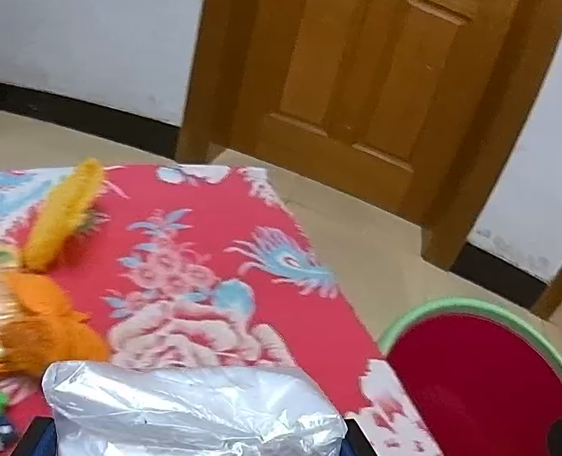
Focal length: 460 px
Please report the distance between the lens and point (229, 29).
About 52.8 inches
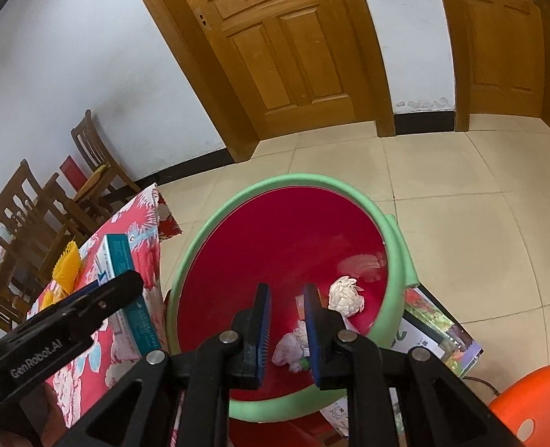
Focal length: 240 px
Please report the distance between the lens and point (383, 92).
About 37.3 inches
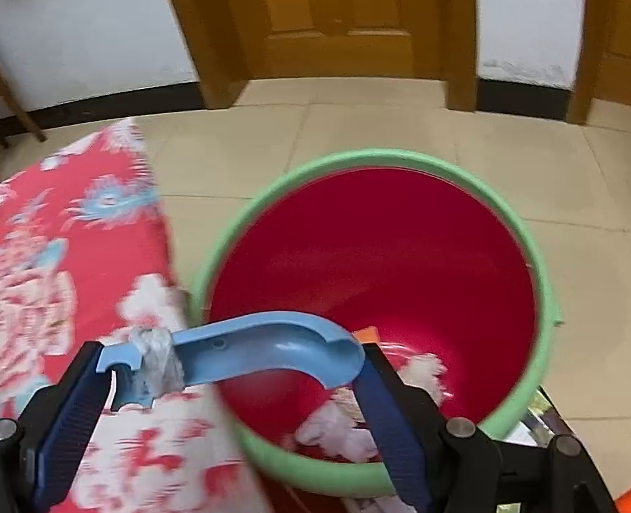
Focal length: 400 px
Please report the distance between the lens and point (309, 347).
About 4.7 inches
